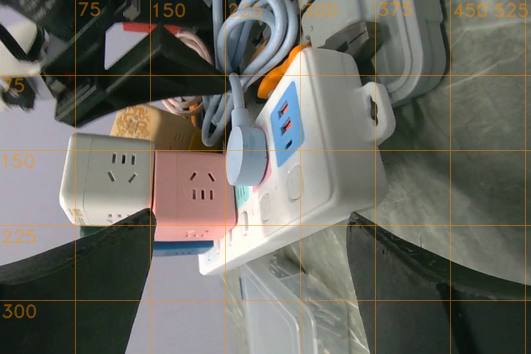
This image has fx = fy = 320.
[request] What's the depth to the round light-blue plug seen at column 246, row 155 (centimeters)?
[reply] 18.9
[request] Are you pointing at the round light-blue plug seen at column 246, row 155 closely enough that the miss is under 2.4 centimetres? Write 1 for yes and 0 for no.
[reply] 1
